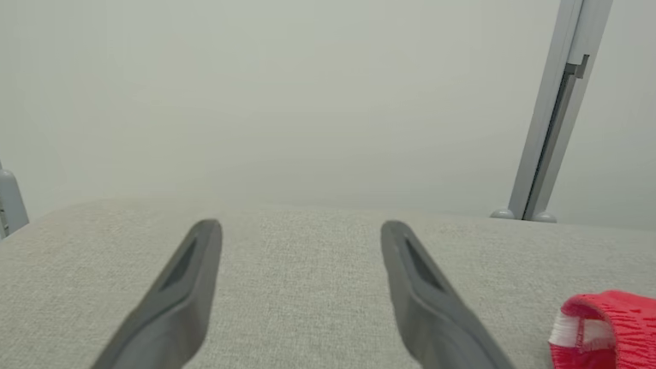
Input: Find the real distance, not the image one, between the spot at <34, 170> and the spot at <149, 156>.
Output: 27.2 cm.
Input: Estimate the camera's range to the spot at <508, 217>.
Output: 75.4 cm.
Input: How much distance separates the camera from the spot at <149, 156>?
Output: 79.2 cm.
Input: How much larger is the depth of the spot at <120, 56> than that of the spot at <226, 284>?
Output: 40.3 cm.
